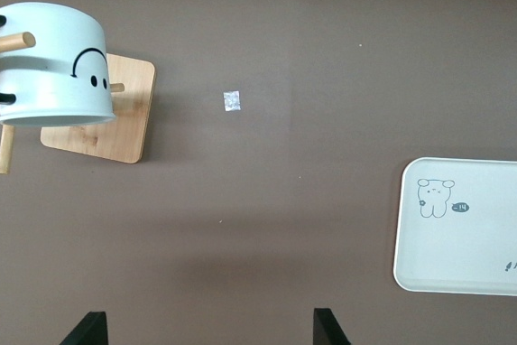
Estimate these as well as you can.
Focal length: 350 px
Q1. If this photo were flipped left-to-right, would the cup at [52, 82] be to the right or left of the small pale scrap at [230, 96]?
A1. right

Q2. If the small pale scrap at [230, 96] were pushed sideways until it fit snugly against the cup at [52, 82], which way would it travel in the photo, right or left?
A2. left

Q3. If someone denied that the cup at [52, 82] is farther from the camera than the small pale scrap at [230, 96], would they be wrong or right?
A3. right

